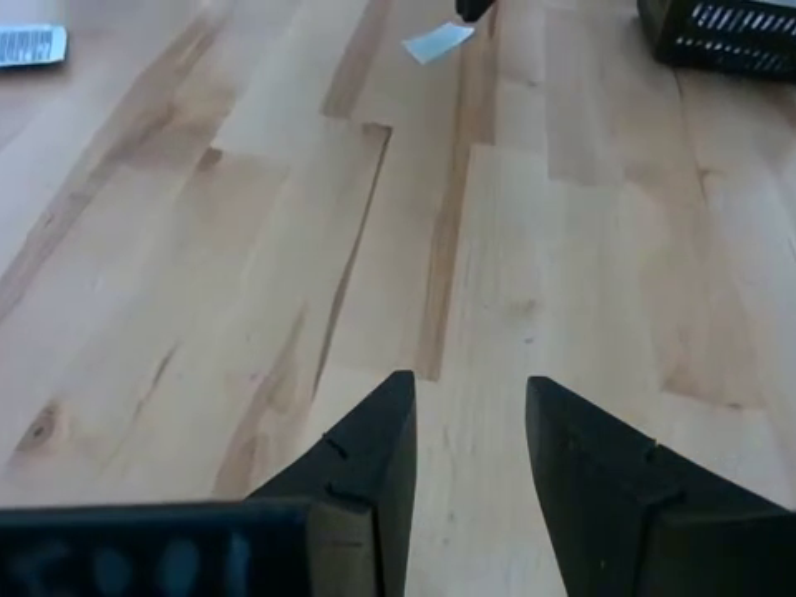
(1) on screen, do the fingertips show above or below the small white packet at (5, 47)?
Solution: below
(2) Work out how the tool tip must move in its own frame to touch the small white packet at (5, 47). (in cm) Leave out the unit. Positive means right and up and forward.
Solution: -25, 9, 23
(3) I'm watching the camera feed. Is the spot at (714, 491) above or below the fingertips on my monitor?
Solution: below
